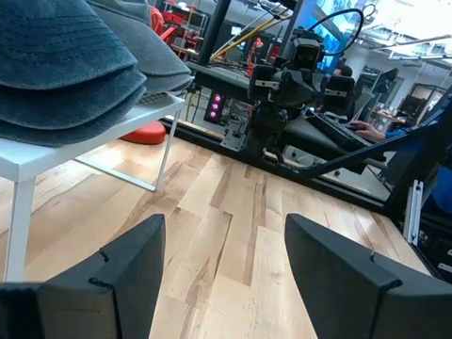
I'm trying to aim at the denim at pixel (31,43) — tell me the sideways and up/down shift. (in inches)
About 4.4 inches to the left and 2.6 inches up.
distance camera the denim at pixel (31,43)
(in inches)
7.3 inches, roughly.
